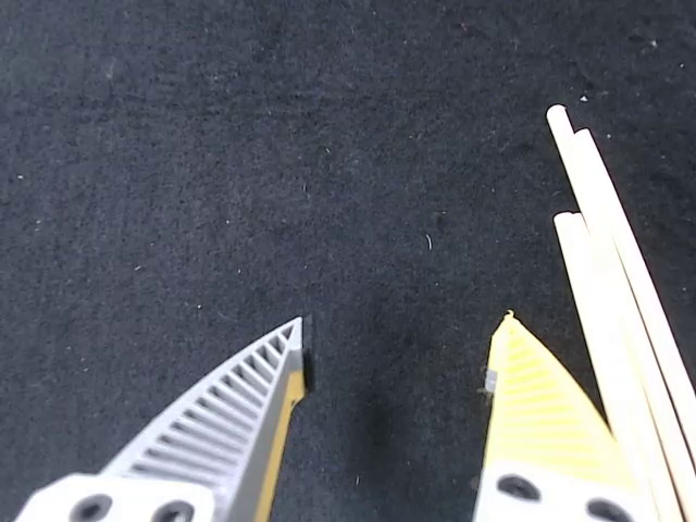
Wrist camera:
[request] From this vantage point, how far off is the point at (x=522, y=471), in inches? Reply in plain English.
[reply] The point at (x=522, y=471) appears at a camera distance of 3.0 in.
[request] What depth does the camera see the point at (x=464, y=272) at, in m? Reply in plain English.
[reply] The point at (x=464, y=272) has a depth from the camera of 0.156 m.
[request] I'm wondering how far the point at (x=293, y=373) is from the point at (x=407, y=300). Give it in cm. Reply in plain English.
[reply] A string stretched from the point at (x=407, y=300) to the point at (x=293, y=373) would measure 5.1 cm.
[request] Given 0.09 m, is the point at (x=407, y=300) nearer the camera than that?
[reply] No.
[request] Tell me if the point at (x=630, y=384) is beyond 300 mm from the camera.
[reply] No.
